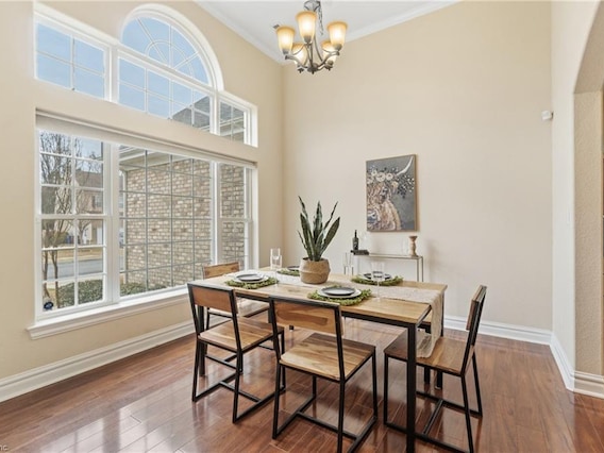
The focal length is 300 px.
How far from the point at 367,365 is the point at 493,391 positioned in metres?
0.95

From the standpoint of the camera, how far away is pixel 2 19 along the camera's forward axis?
2.23 meters

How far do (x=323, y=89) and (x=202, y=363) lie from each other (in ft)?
12.8

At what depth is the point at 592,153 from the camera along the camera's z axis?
2131mm

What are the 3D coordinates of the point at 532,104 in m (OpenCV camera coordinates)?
(2.42, -1.28, 3.06)

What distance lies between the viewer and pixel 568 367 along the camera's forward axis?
2.28 meters

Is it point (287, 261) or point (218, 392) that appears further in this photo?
point (287, 261)

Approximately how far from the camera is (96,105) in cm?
267

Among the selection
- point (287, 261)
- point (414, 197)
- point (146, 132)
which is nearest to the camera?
point (146, 132)

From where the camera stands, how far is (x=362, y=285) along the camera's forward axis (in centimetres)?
236

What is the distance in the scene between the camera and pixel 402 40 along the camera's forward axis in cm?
382

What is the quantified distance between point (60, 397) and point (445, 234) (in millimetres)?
3897

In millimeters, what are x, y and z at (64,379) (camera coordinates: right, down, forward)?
(-1918, 1234, 2481)

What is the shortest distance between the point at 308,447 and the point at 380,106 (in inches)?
149

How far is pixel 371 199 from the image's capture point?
4.00 m

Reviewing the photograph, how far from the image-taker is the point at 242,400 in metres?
2.14

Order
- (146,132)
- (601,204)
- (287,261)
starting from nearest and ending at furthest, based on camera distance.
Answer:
1. (601,204)
2. (146,132)
3. (287,261)

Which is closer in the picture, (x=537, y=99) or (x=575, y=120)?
(x=575, y=120)

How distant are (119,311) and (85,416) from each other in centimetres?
99

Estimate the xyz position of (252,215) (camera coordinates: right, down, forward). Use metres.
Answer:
(-0.73, -0.17, 4.50)

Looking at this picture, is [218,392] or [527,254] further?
[527,254]

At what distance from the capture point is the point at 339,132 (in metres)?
4.32

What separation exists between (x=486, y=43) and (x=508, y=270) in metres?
2.56
